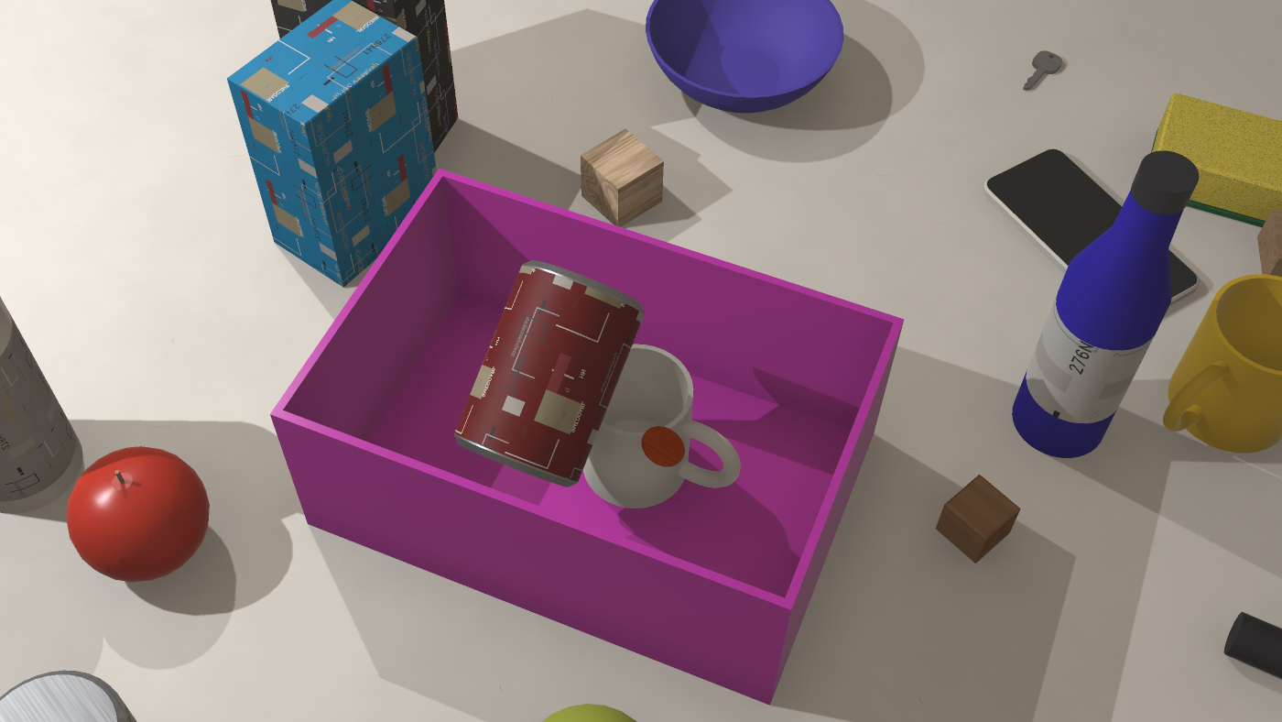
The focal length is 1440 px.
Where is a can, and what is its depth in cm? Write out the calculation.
Position in the image: (549, 373)
Edge pixels: (512, 468), (588, 278)
Span in pixels = √((588 - 512)² + (468 - 278)²) = 205 px
Real span ≈ 10.9 cm
Distance from the camera = focal length · real span / span in pixels = 1440 · 10.9 / 205 = 76.6 cm
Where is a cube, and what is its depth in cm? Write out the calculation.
Position in the image: (622, 178)
Edge pixels: (586, 199), (657, 155)
Span in pixels = √((657 - 586)² + (199 - 155)²) = 84 px
Real span ≈ 6.1 cm
Distance from the camera = focal length · real span / span in pixels = 1440 · 6.1 / 84 = 104.6 cm
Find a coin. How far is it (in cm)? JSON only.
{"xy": [663, 446], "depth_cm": 81.4}
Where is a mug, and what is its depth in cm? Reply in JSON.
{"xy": [638, 410], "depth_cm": 91.1}
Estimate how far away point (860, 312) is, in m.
0.831
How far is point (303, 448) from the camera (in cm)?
79.9
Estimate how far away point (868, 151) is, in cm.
107.4
